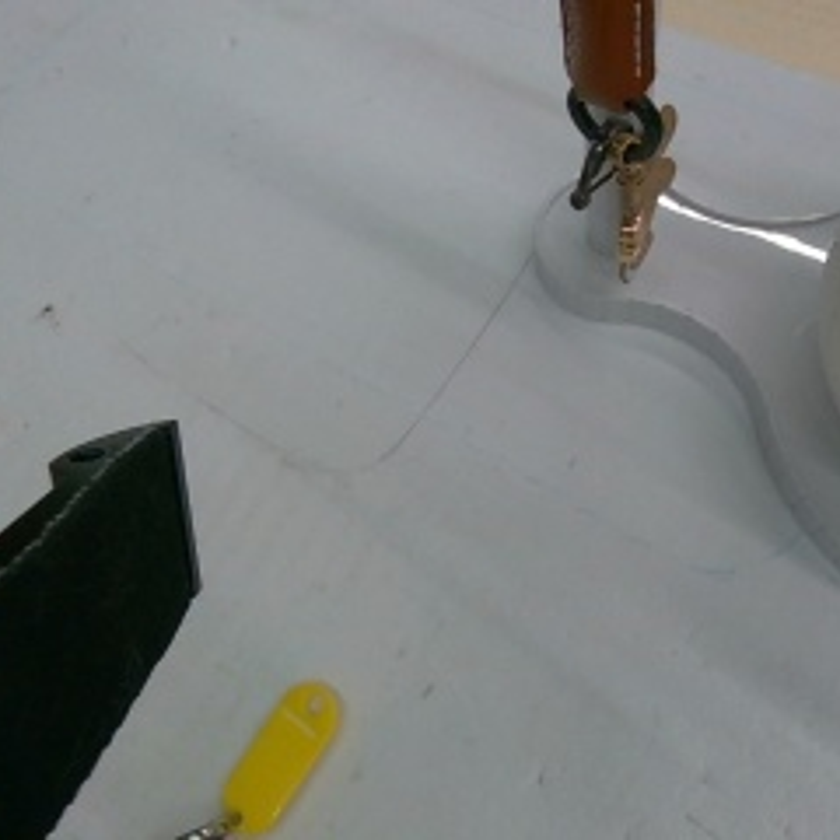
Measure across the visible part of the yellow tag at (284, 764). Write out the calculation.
Actual size ≈ 2.0 cm
Endpoints: (253, 743), (305, 778)
Size in the image = √((305 - 253)² + (778 - 743)²) = 63 px
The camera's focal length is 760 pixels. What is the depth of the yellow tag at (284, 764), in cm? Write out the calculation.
Depth = focal length · actual size / size in the image = 760 · 2.0 / 63 = 24.1 cm
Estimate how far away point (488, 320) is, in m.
0.285
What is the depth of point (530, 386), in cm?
27.2
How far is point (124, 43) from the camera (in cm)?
37.3
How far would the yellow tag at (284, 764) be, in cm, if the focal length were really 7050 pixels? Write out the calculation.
Depth = focal length · actual size / size in the image = 7050 · 2.0 / 63 = 223.8 cm
